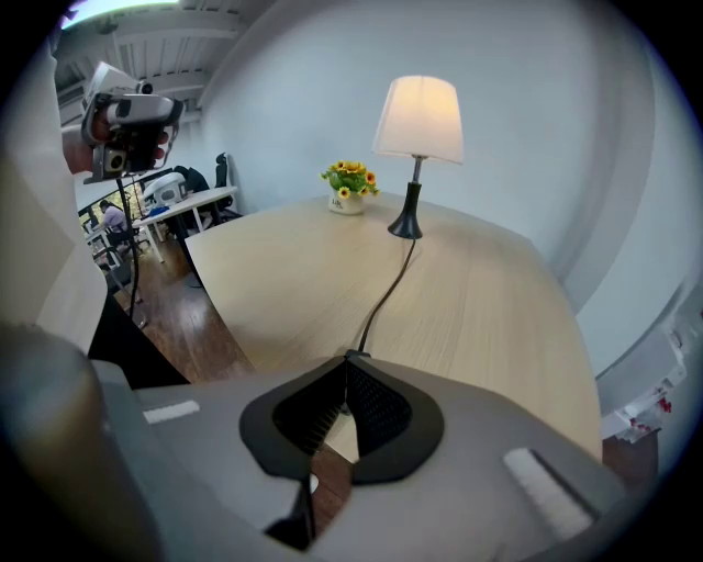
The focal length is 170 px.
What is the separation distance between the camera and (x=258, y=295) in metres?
0.222

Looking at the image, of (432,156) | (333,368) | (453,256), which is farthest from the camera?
(453,256)

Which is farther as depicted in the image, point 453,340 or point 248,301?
point 248,301

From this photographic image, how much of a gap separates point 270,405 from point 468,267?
1.269ft

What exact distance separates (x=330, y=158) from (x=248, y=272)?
1.116 meters

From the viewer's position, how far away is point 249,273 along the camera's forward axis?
10.23 inches

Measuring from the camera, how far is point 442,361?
15.7cm

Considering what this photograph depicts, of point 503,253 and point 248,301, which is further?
point 503,253

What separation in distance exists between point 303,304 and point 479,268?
0.358 meters

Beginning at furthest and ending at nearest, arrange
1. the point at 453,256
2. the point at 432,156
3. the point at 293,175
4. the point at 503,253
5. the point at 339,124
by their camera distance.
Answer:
the point at 293,175, the point at 339,124, the point at 503,253, the point at 453,256, the point at 432,156

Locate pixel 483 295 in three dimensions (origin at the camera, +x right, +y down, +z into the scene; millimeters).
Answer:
(225, 32, 241)

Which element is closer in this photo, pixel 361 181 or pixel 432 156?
pixel 432 156

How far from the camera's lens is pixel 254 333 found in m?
0.174

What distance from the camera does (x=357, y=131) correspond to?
80.5 centimetres

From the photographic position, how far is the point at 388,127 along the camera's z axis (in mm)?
257

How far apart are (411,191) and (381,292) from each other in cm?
28.5

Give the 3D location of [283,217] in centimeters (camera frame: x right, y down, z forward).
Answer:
(-22.0, -18.9, 48.7)

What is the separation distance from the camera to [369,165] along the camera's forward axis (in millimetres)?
886

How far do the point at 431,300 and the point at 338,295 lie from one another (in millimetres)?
137

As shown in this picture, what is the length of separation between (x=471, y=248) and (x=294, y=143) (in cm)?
149.1

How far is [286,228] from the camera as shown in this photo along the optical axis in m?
0.416

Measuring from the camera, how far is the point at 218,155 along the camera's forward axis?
6.936ft

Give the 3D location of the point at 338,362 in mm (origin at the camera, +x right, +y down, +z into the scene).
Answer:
(-9, 54, 98)
